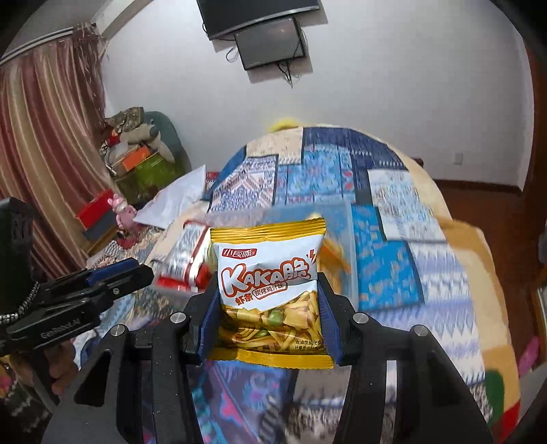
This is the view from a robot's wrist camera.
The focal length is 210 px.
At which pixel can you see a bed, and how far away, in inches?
(x=392, y=259), 9.9 inches

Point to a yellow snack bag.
(x=269, y=293)

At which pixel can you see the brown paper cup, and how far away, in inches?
I don't see a brown paper cup.

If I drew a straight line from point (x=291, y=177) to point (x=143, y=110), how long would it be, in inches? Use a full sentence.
Point (x=291, y=177) and point (x=143, y=110) are 69.8 inches apart.

